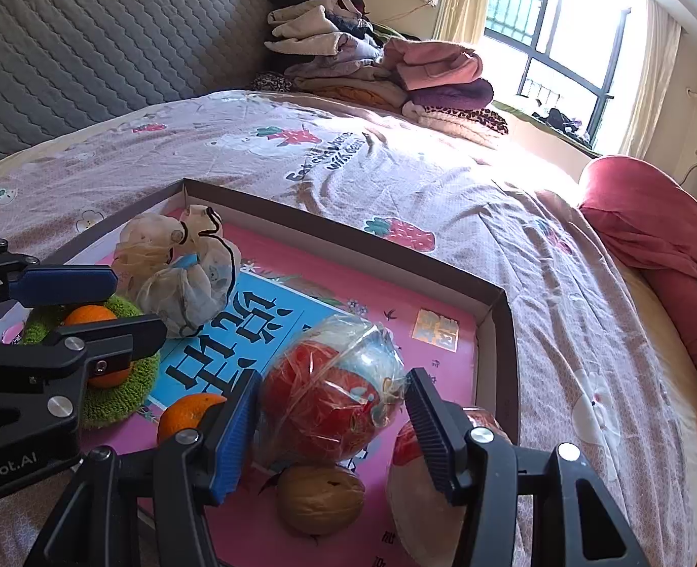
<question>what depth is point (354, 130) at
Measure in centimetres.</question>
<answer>around 57.1cm</answer>
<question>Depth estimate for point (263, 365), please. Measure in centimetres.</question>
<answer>around 15.9cm</answer>
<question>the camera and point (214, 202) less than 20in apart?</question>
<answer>yep</answer>
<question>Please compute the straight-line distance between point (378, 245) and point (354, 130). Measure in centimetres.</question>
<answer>around 43.8cm</answer>
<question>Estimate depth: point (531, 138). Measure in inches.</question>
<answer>around 81.3in</answer>
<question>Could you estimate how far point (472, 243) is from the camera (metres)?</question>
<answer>around 0.318m</answer>
